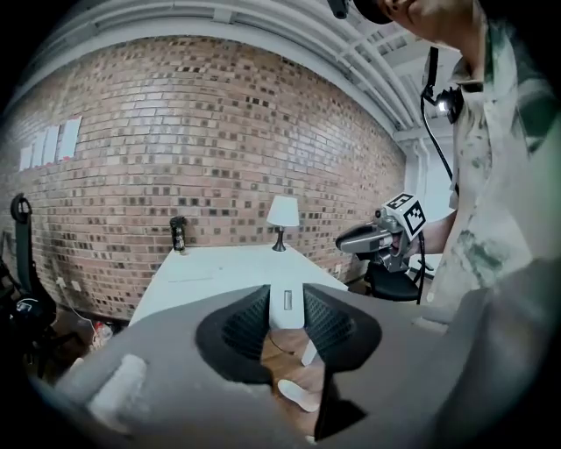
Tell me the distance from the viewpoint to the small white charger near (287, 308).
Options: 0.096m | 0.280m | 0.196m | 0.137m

0.096m

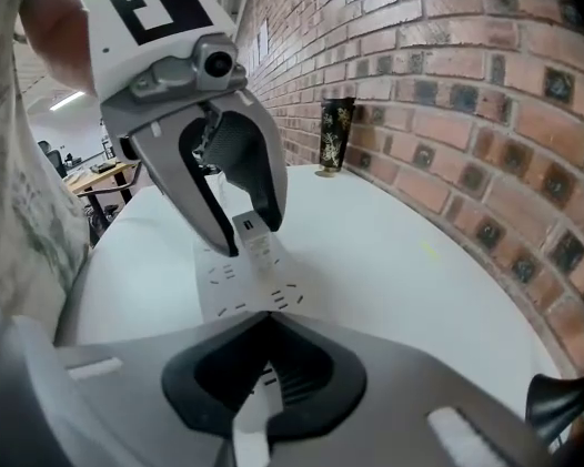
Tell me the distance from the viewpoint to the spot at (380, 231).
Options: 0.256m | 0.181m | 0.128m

0.256m

